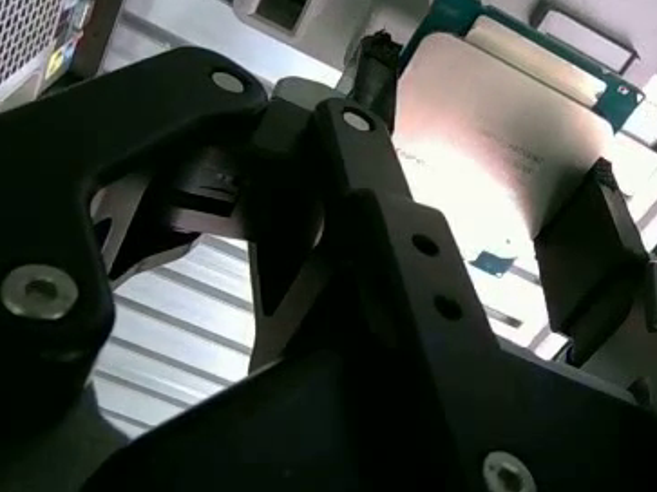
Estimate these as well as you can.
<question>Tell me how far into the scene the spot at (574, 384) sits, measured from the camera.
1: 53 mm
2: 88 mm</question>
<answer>2</answer>
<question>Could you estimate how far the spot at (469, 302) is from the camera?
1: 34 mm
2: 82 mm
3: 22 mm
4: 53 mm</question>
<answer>2</answer>
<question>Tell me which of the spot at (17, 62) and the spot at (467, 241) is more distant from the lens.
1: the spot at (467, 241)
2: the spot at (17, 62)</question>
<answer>2</answer>
